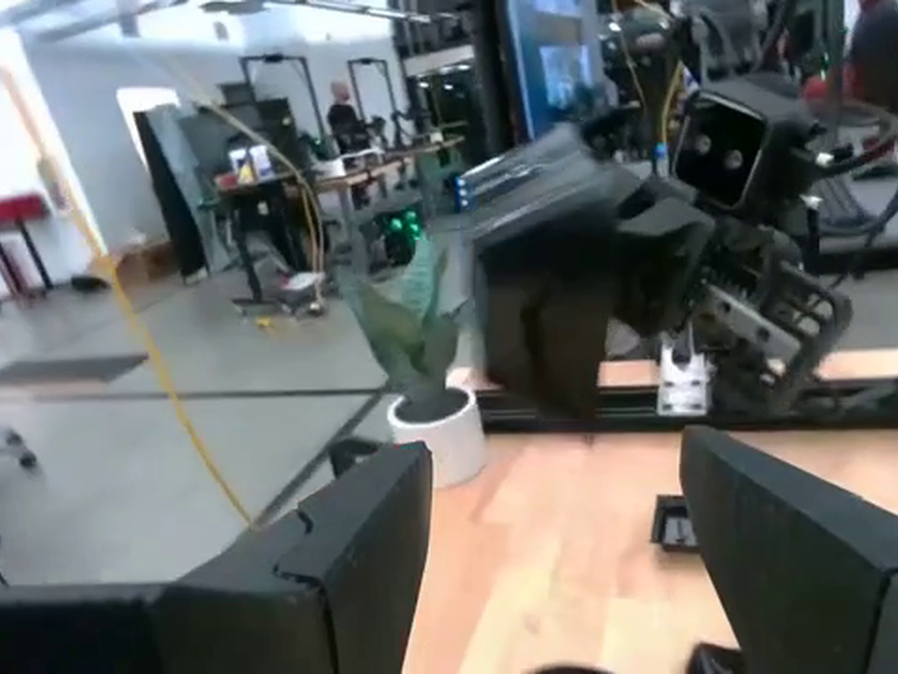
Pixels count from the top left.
forward gap from the fingertips along the gripper's axis to the held plate located at (547, 281):
14.5 cm
